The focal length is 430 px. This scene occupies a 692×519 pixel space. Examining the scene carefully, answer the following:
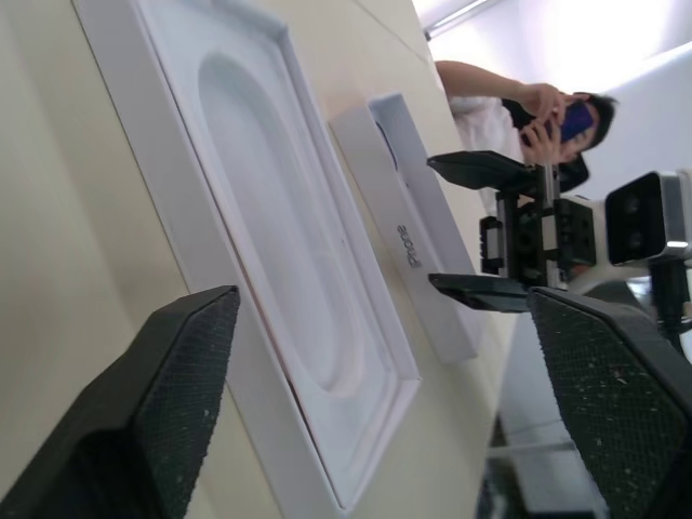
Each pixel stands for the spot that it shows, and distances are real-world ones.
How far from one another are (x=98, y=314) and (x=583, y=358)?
0.12 metres

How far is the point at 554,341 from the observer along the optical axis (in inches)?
3.54

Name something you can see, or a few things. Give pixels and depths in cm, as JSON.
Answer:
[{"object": "person", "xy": [530, 108], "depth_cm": 99.0}, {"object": "lid", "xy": [409, 223], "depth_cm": 28.4}]

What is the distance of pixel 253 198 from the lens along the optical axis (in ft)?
0.57

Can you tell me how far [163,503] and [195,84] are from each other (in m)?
0.13

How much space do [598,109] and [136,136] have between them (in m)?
1.15

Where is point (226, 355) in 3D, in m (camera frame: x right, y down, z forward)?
(-0.027, 0.021, 0.094)

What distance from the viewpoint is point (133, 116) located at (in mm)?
131

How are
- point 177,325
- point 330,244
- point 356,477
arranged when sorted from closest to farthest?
1. point 177,325
2. point 356,477
3. point 330,244

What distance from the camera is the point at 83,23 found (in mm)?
131

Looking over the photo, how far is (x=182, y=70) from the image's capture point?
0.446 ft

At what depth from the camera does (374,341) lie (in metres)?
0.22

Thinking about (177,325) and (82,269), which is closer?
(177,325)

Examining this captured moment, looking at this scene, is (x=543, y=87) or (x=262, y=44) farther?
(x=543, y=87)

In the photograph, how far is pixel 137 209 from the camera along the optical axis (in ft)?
0.43

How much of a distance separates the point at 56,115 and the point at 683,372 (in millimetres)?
155

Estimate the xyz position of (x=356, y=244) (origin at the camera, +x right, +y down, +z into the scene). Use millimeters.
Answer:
(5, -9, 226)

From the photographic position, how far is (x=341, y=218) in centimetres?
22.5
